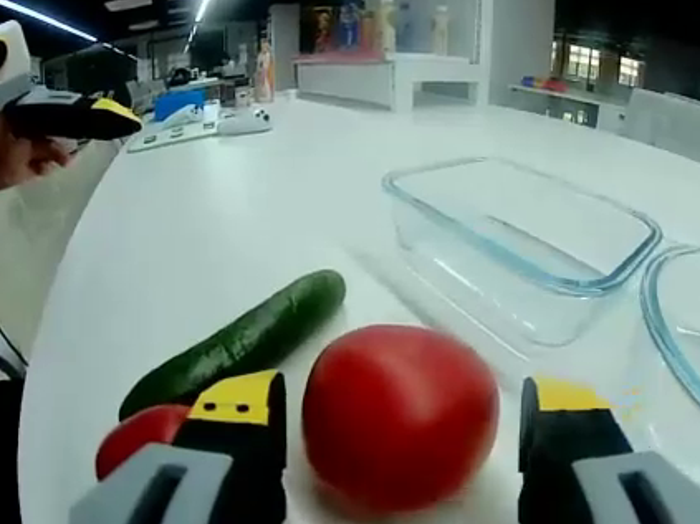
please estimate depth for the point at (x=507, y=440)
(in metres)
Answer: approximately 0.14 m
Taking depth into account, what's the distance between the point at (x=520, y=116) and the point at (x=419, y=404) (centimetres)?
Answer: approximately 102 cm
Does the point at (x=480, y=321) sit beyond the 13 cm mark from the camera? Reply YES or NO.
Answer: YES
